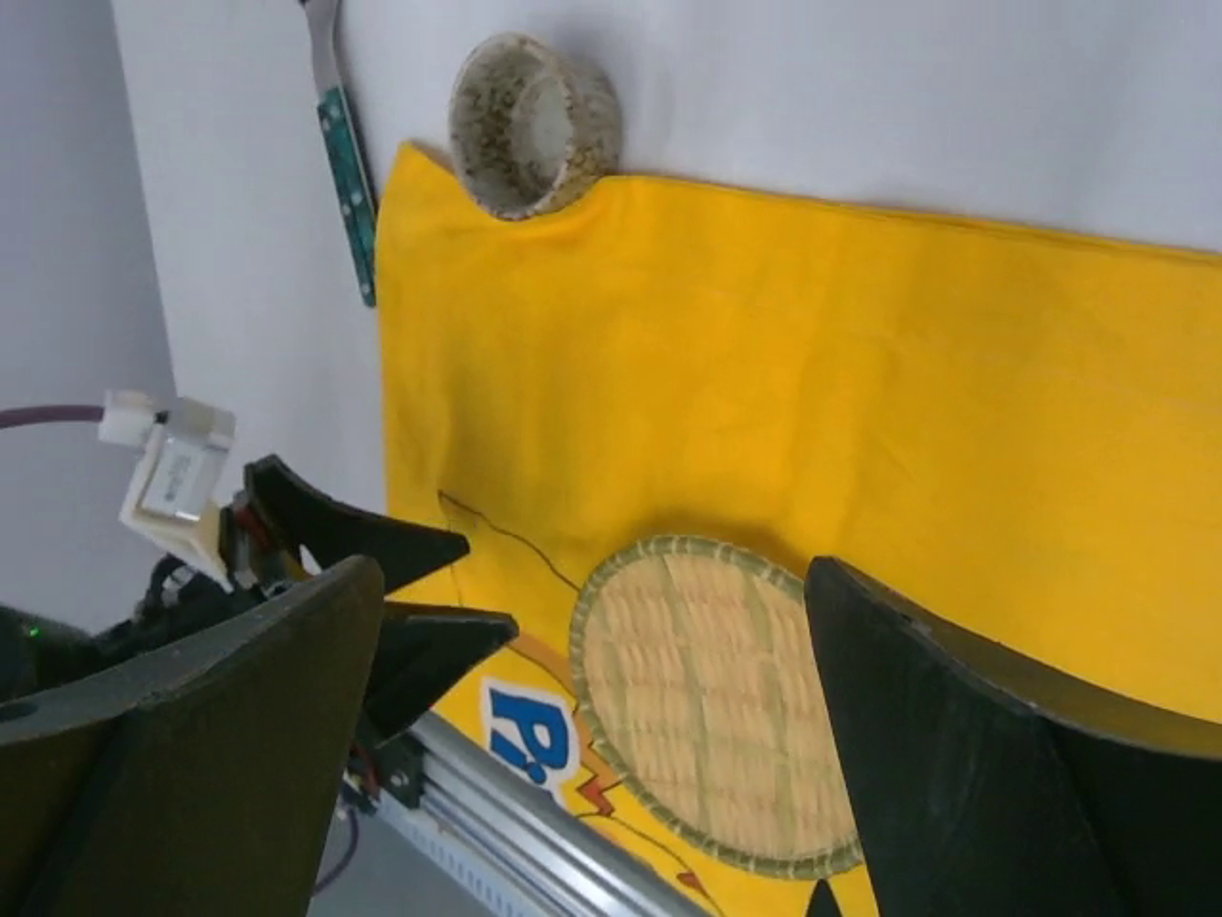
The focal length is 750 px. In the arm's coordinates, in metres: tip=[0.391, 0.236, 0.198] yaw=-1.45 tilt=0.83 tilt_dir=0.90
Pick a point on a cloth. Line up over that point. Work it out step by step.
Cloth: at (969, 409)
Spot straight below the gripper: (877, 404)
Error right in the picture ≈ 0.033 m
Error up in the picture ≈ 0.004 m
Picture right, in the arm's axes = (cos(yaw), sin(yaw)) = (cos(-1.45), sin(-1.45)) = (0.121, -0.993)
Picture up, in the arm's axes = (-sin(yaw), cos(yaw)) = (0.993, 0.121)
Move = error right · picture right + error up · picture up = 0.033 · (0.121, -0.993) + 0.004 · (0.993, 0.121) = (0.008, -0.032) m
New position = tip + move = (0.391, 0.236) + (0.008, -0.032) = (0.399, 0.204) m
Length of the move = √(0.008² + (-0.032)²) = 0.033 m
Lined up already (within 0.02 m)? 0.033 ≥ 0.02, so no
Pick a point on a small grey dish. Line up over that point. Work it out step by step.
Small grey dish: at (537, 132)
Spot straight below the gripper: (877, 404)
Error right in the picture ≈ -0.166 m
Error up in the picture ≈ 0.103 m
Picture right, in the arm's axes = (cos(yaw), sin(yaw)) = (cos(-1.45), sin(-1.45)) = (0.121, -0.993)
Picture up, in the arm's axes = (-sin(yaw), cos(yaw)) = (0.993, 0.121)
Move = error right · picture right + error up · picture up = -0.166 · (0.121, -0.993) + 0.103 · (0.993, 0.121) = (0.082, 0.177) m
New position = tip + move = (0.391, 0.236) + (0.082, 0.177) = (0.473, 0.413) m
Length of the move = √(0.082² + 0.177²) = 0.195 m
Lined up already (within 0.02 m)? 0.195 ≥ 0.02, so no
